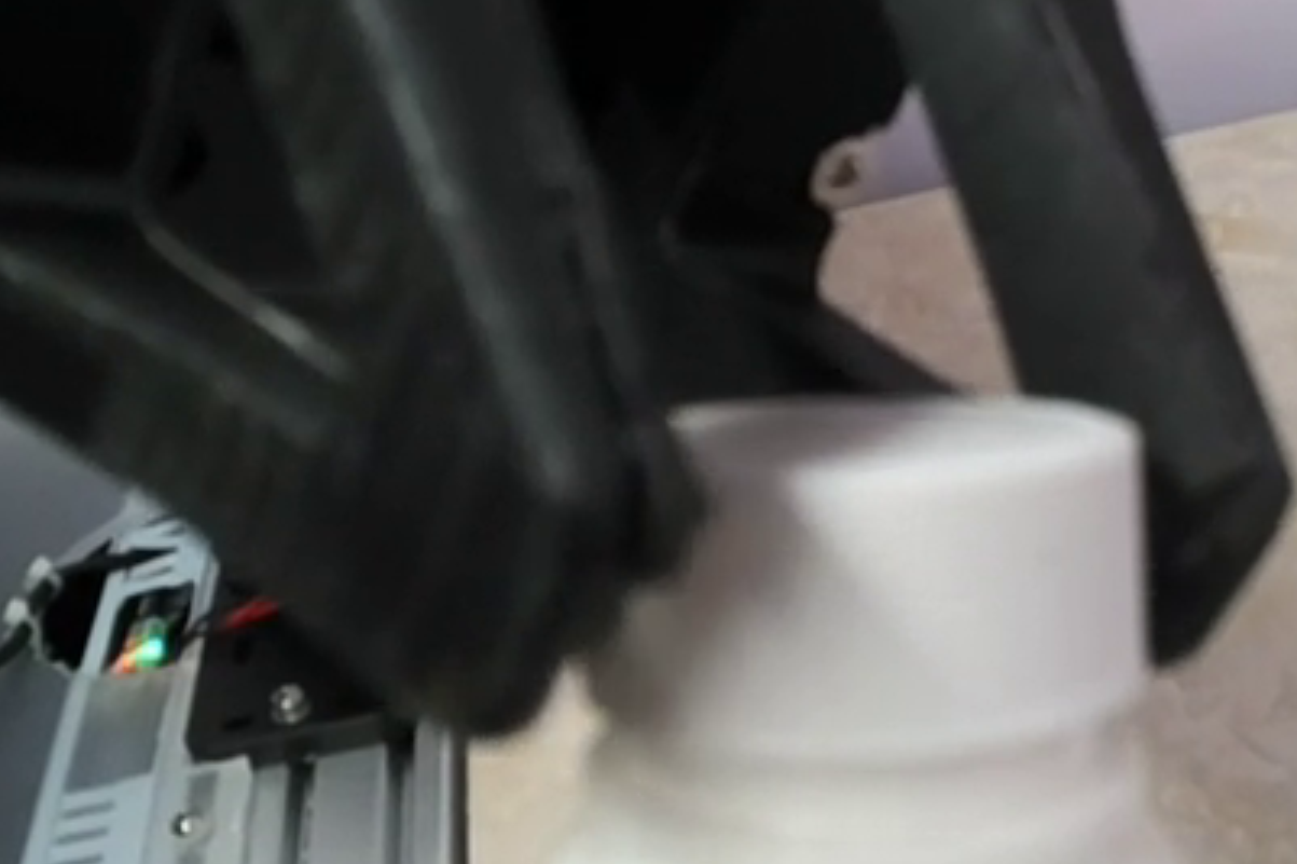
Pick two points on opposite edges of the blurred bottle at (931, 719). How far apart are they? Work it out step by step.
Real size ≈ 2.7 cm
Endpoints: (603, 719), (1143, 719)
Apparent size = 1143 − 603 = 540 px
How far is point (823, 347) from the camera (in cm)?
13.0
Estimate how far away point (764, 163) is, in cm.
13.7
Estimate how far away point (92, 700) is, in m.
0.488
